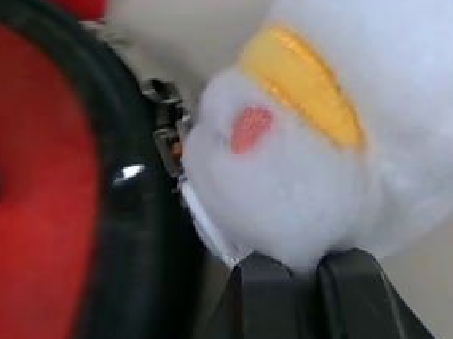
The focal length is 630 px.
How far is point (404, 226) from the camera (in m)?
0.10
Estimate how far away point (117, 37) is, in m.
0.17
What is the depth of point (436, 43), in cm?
9.0
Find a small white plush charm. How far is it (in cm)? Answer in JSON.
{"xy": [366, 109], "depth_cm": 9.0}
